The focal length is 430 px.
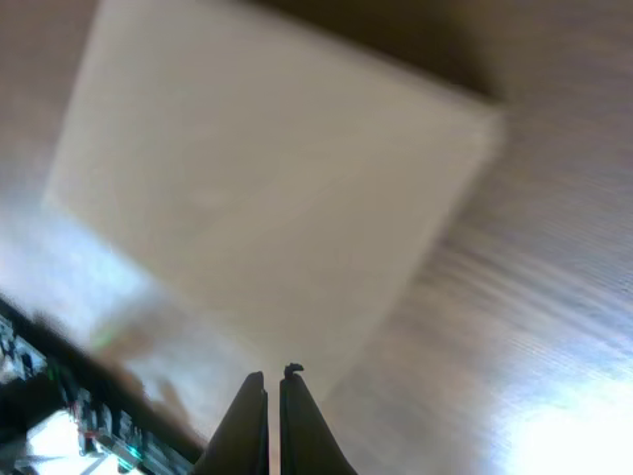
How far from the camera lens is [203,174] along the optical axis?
1.137ft

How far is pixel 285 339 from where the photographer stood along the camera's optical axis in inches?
14.33

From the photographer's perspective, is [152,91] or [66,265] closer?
[152,91]

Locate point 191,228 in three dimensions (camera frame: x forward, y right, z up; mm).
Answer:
(370, -111, 8)

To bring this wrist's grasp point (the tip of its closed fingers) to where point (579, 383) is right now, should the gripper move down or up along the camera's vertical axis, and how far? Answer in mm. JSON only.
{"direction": "down", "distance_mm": 55}

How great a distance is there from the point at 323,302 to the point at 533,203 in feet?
0.522

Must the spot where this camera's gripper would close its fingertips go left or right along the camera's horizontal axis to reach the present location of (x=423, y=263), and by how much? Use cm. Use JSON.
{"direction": "right", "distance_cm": 8.0}

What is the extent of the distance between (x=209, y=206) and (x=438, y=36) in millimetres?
211

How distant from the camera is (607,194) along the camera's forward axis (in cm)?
24.2

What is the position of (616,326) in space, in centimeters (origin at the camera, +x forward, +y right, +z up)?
(26.0, 17.0, -5.1)

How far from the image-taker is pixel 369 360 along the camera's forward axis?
33.6 cm

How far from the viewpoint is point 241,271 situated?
1.182ft

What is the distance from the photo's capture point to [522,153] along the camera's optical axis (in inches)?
9.90

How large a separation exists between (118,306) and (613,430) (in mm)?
434

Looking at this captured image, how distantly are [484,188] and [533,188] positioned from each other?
0.083 feet

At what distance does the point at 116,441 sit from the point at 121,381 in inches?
2.68

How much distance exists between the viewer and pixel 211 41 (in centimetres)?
30.6

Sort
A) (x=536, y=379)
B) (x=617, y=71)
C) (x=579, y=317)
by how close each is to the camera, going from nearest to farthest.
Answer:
(x=617, y=71)
(x=579, y=317)
(x=536, y=379)

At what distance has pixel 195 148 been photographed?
1.121ft

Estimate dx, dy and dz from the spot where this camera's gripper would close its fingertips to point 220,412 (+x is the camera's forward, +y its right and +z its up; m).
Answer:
(0.334, -0.088, -0.143)

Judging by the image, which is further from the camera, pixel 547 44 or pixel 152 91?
pixel 152 91

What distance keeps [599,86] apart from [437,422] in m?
0.242

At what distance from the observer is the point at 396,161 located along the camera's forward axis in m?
0.281

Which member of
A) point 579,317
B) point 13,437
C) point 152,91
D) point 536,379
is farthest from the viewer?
point 13,437

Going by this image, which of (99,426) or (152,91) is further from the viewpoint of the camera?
(99,426)

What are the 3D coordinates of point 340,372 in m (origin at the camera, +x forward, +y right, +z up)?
(0.351, 0.019, -0.110)

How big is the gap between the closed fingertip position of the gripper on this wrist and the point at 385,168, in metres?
0.213
